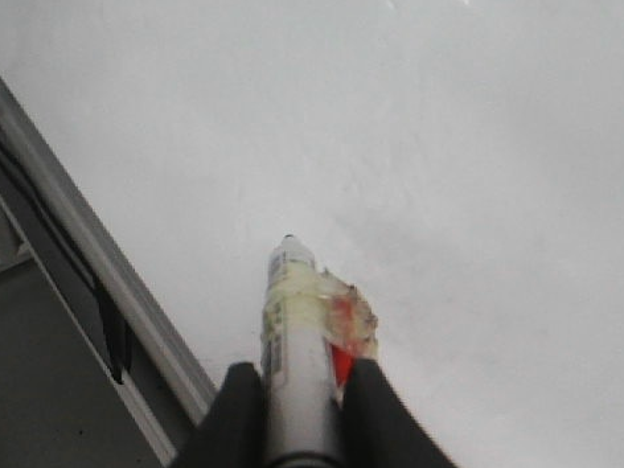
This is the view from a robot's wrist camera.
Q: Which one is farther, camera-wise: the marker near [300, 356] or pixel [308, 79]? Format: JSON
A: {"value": "pixel [308, 79]"}
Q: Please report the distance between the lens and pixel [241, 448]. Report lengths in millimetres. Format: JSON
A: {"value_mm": 84}
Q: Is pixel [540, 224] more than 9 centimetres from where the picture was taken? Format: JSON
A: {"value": true}
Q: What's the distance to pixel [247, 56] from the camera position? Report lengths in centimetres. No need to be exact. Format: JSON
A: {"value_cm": 29}
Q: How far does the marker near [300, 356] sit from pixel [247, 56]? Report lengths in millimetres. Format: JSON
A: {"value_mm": 194}
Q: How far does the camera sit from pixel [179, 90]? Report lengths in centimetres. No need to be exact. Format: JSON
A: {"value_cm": 31}
